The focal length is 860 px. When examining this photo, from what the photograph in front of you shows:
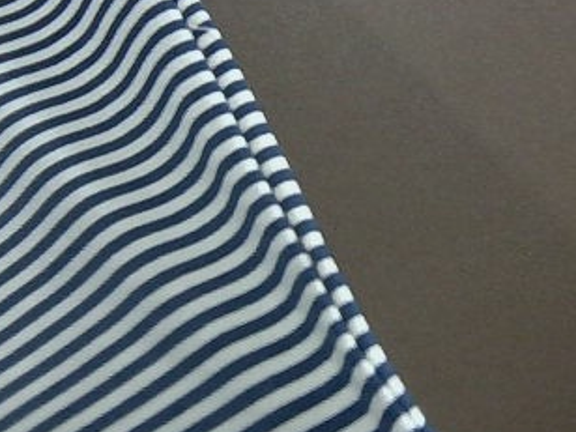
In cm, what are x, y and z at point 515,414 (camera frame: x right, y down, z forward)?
(5.1, 4.4, 19.4)

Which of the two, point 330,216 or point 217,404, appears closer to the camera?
point 217,404

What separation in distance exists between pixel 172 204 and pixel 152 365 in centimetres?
3.5

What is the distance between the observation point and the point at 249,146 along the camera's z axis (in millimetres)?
195

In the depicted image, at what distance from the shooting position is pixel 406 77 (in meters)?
0.213

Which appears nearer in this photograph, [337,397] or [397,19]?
[337,397]

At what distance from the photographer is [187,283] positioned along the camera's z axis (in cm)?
19.6

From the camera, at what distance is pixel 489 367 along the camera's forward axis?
19.7 centimetres

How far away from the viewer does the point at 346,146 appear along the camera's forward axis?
0.214 m

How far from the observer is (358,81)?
216 millimetres

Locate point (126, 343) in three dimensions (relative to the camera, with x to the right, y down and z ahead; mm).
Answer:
(-35, 27, 198)

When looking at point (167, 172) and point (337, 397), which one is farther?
point (167, 172)

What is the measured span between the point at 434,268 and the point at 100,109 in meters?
0.090

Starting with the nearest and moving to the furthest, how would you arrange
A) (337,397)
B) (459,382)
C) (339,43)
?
1. (337,397)
2. (459,382)
3. (339,43)

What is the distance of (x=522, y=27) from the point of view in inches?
8.12

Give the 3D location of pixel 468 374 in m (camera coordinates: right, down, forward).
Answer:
(0.041, 0.036, 0.198)

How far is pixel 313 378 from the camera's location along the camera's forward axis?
0.593 feet

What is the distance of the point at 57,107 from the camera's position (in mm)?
220

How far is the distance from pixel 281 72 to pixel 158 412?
0.087 meters

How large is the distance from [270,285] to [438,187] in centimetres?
4.8

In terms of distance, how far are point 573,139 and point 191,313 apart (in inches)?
3.78

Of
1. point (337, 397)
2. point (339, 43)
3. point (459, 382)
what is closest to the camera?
point (337, 397)

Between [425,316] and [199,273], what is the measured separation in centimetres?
5.3
